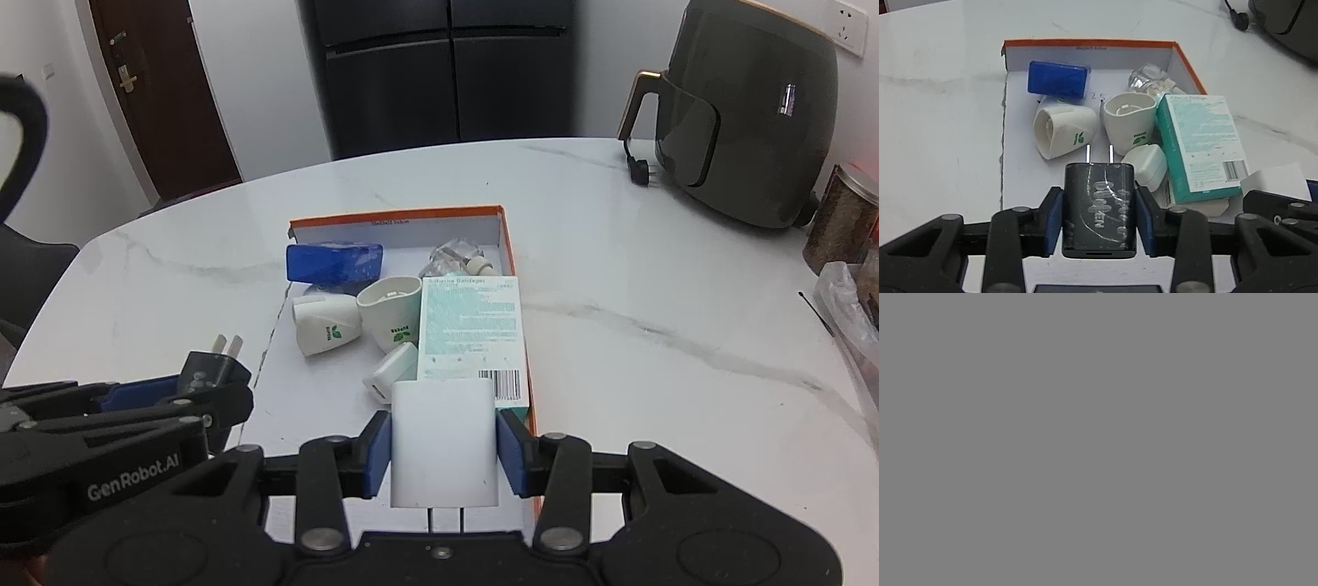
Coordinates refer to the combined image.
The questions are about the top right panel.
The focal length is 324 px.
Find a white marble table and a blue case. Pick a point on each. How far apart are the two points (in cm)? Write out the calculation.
White marble table: pixel (885, 130), depth ~ 32.4 cm
Blue case: pixel (1059, 79), depth ~ 31.6 cm
Offset across the image ~ 22.2 cm
Depth offset = 32.4 - 31.6 = 0.8 cm
Distance = sqrt(offset across the image**2 + depth offset**2) = sqrt(22.2**2 + 0.8**2) = 22.2 cm
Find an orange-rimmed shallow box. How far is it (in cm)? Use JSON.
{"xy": [1187, 69], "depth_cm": 39.4}
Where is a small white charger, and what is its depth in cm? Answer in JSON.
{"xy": [1146, 166], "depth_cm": 28.0}
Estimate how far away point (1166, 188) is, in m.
0.303
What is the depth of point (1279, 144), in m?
0.384
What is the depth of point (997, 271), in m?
0.068
